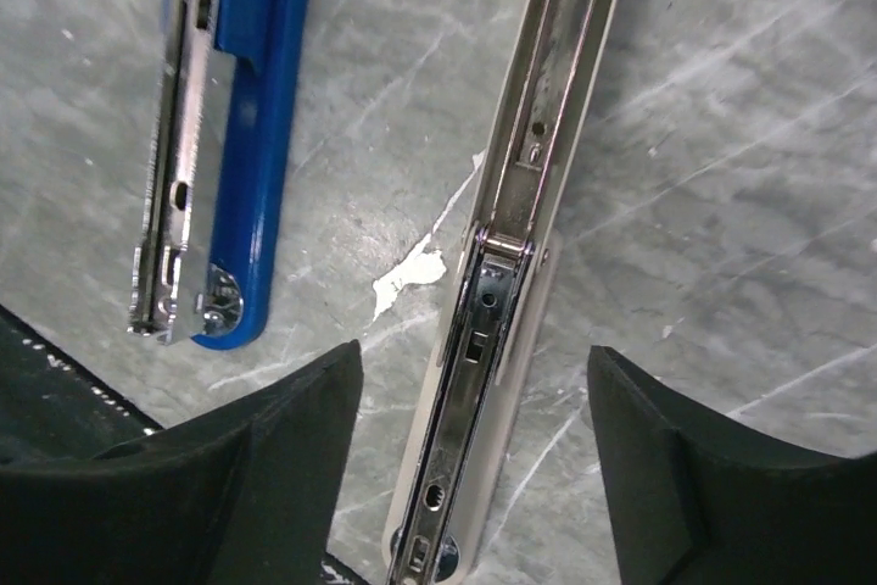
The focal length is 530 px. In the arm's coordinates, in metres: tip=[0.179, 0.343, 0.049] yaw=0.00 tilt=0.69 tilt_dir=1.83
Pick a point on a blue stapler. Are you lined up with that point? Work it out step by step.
Blue stapler: pixel (205, 252)
Spot straight below the gripper: (484, 345)
Gap right in the image ≈ -0.097 m
Gap up in the image ≈ 0.024 m
Image right, in the arm's axes = (cos(yaw), sin(yaw)) = (cos(0.00), sin(0.00)) = (1.000, 0.000)
Image up, in the arm's axes = (-sin(yaw), cos(yaw)) = (0.000, 1.000)
Move = gap right × image right + gap up × image up = -0.097 × (1.000, 0.000) + 0.024 × (0.000, 1.000) = (-0.097, 0.024) m
Target = tip + move = (0.179, 0.343) + (-0.097, 0.024) = (0.082, 0.367) m
Length of the move = √((-0.097)² + 0.024²) = 0.100 m
Lined up (within 0.02 m)? 0.100 ≥ 0.02, so no
